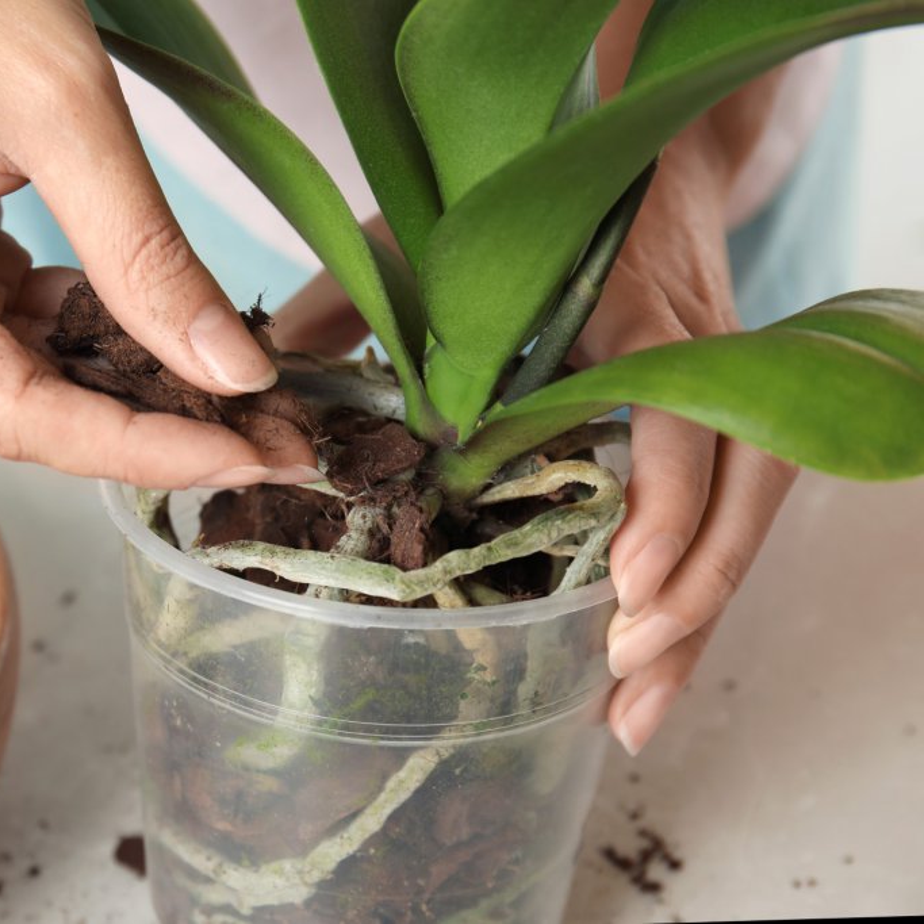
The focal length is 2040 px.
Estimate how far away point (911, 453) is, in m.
0.398
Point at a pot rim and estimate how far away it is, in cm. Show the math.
Position in the image: (330, 605)
Opposite edges: (126, 539), (609, 601)
Size in pixels = √((609 − 126)² + (601 − 539)²) = 487 px
Physical size ≈ 11.3 cm
Depth = focal length × physical size / size in pixels = 2040 × 11.3 / 487 = 47.3 cm
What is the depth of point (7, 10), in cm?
44.2
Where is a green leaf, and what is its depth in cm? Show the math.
Position in the image: (295, 200)
Opposite edges: (104, 30), (440, 428)
Size in pixels = √((440 − 104)² + (428 − 30)²) = 521 px
Physical size ≈ 11.8 cm
Depth = focal length × physical size / size in pixels = 2040 × 11.8 / 521 = 46.2 cm
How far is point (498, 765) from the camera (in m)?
0.498
